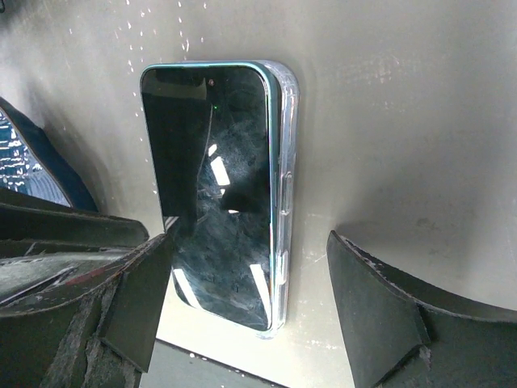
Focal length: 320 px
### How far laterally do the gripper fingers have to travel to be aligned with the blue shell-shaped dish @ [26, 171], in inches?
left: 7.9 in

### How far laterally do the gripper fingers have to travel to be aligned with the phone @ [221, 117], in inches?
left: 0.5 in

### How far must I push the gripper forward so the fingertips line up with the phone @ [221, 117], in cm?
3.3 cm

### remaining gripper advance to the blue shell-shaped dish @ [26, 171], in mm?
114 mm

